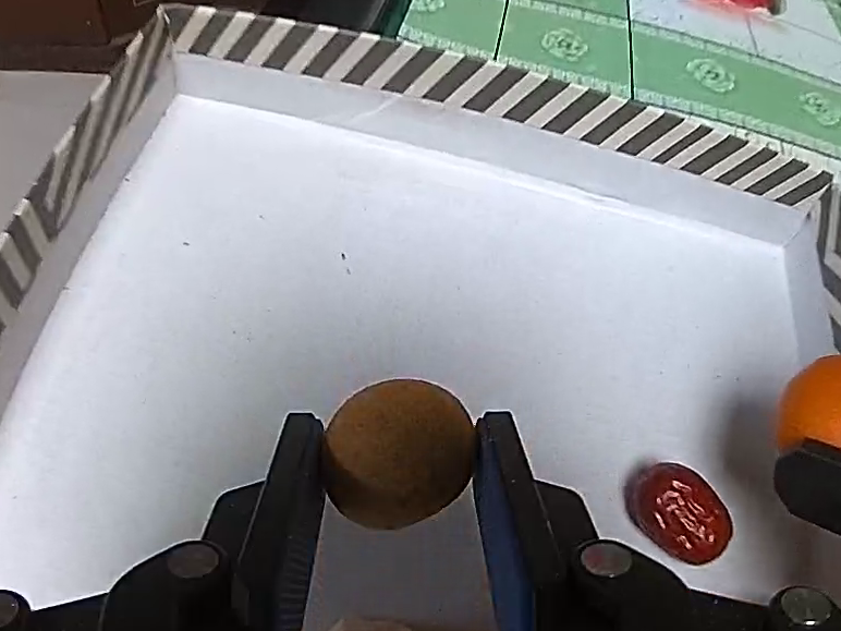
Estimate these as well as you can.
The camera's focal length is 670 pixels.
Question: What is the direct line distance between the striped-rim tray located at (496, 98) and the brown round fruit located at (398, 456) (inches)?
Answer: 4.8 in

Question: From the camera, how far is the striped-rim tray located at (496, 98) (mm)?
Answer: 195 mm

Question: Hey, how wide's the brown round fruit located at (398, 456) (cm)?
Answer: 2.6 cm

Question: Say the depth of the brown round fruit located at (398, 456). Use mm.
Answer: 108 mm

